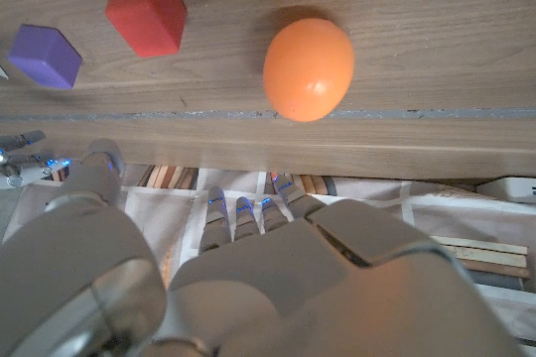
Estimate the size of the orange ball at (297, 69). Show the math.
Physical size ≈ 6.7 cm
Edge pixels: (263, 69), (352, 69)
Apparent size = 352 - 263 = 89 px
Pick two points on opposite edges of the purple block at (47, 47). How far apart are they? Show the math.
Physical size ≈ 5.6 cm
Edge pixels: (36, 81), (54, 28)
Apparent size = sqrt((54 - 36)^2 + (81 - 28)^2) = 56 px
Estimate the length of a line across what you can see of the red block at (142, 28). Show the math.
Physical size ≈ 5.0 cm
Edge pixels: (115, 28), (183, 28)
Apparent size = 183 - 115 = 68 px
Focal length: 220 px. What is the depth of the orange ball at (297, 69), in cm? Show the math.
Depth = focal length * physical size / apparent size = 220 * 6.7 / 89 = 16.6 cm
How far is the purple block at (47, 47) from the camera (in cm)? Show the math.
Depth = focal length * physical size / apparent size = 220 * 5.6 / 56 = 22.0 cm
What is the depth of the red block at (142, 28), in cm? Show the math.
Depth = focal length * physical size / apparent size = 220 * 5.0 / 68 = 16.2 cm
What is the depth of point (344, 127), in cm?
32.8
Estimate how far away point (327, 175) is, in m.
0.524
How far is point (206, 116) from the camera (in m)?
0.353
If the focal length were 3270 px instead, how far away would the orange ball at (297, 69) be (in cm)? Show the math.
Depth = focal length * physical size / apparent size = 3270 * 6.7 / 89 = 246.2 cm
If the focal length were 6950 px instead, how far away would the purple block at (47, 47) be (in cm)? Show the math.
Depth = focal length * physical size / apparent size = 6950 * 5.6 / 56 = 695.0 cm
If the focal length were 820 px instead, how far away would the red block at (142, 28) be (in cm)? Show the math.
Depth = focal length * physical size / apparent size = 820 * 5.0 / 68 = 60.3 cm
